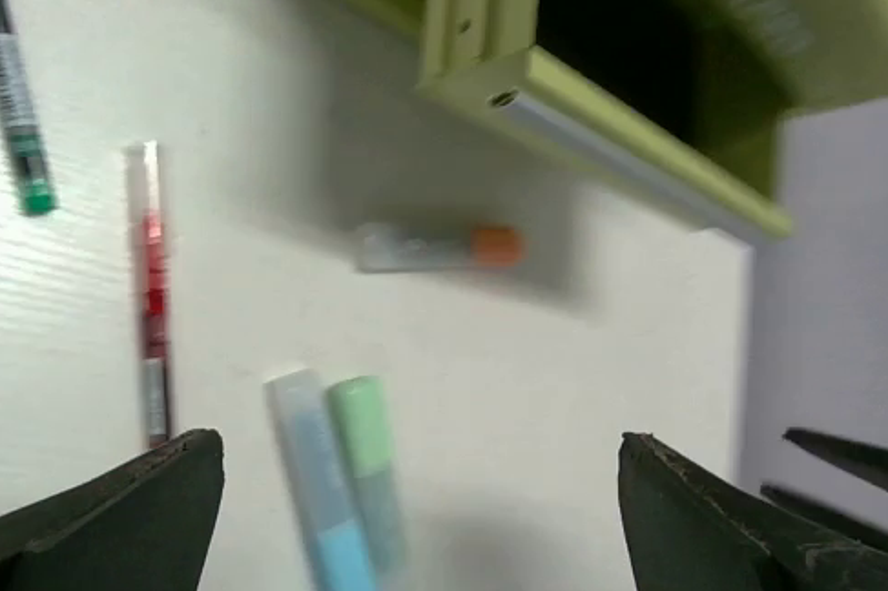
How far across, left or right, is the red pen near (141, 155) from the jaws?
A) right 11.4 cm
B) left 11.4 cm
B) left 11.4 cm
In order to align with the marker near (0, 42), should the arm translate left or right?
A) right
B) left
B) left
